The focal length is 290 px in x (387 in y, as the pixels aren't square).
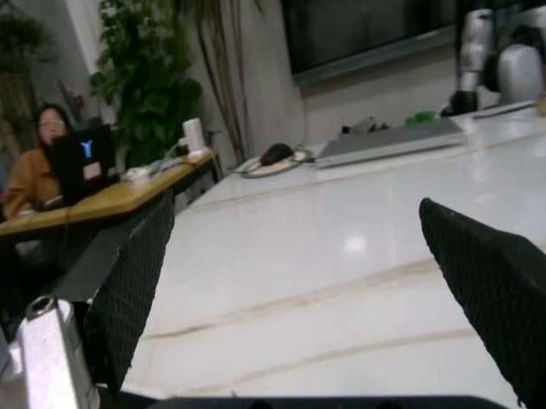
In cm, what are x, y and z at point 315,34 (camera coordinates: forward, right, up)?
(224.1, 32.1, 98.3)

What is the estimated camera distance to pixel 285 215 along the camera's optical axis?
1.594 ft

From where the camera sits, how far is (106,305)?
74mm

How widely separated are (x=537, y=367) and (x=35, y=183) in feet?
7.401

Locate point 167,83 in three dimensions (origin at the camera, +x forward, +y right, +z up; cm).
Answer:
(242.8, -90.2, 76.6)

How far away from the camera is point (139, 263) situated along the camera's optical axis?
93mm

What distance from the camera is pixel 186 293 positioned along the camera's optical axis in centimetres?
35.8

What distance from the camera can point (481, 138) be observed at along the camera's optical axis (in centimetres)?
54.6

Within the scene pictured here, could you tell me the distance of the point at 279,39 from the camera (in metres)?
2.447

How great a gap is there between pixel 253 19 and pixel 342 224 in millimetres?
2408

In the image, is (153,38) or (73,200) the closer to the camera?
(73,200)

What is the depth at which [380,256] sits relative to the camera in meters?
0.319

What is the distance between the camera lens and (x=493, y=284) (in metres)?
0.081

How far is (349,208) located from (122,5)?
267.0cm

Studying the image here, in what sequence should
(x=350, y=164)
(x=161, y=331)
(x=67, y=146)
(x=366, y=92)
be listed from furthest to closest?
(x=366, y=92), (x=67, y=146), (x=350, y=164), (x=161, y=331)

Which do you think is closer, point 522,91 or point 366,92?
point 522,91

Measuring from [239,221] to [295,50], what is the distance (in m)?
2.032

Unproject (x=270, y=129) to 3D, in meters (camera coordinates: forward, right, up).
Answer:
(2.667, -0.032, 0.514)

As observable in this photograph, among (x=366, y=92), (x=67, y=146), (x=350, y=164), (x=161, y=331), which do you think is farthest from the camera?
(x=366, y=92)

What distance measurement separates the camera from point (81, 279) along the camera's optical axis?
76 millimetres

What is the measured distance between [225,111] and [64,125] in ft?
3.810

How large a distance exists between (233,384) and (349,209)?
0.278 m

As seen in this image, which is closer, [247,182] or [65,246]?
[247,182]
